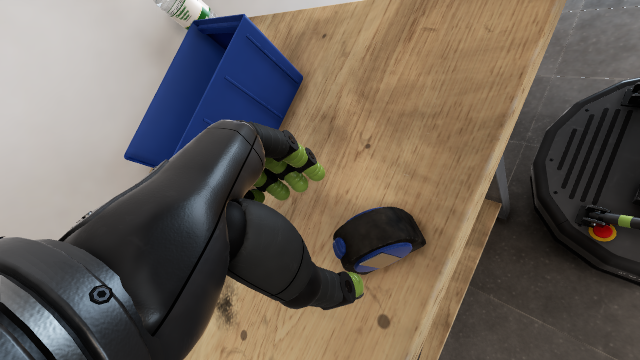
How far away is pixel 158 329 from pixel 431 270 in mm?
235

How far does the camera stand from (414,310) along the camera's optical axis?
247 millimetres

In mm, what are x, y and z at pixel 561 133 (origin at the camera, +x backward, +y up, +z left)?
(-766, 128, -664)

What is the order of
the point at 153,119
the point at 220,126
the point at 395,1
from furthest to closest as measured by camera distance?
the point at 153,119 → the point at 395,1 → the point at 220,126

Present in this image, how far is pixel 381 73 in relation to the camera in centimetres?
35.0

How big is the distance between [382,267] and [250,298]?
0.629 ft

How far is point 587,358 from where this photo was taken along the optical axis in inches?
30.72

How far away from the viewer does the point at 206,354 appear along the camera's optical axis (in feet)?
1.215

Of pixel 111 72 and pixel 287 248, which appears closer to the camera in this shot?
pixel 287 248

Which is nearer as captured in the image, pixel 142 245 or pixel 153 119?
pixel 142 245

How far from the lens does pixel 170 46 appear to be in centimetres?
60.9

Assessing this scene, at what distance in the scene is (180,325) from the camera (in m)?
0.069

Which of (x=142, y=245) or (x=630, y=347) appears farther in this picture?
(x=630, y=347)

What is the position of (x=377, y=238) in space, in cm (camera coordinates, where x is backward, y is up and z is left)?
(-21.9, -4.6, -4.5)

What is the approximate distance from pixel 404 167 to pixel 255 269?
229mm

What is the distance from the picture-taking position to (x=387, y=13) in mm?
375

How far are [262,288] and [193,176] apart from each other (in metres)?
0.049

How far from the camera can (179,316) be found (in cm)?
6.8

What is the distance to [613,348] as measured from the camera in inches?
29.90

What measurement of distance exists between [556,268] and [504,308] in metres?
0.202

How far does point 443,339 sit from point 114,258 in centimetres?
91.7

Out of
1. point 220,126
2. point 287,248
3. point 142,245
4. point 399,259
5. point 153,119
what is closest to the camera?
point 142,245

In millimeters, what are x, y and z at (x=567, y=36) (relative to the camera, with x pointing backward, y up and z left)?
(-1055, 543, -937)
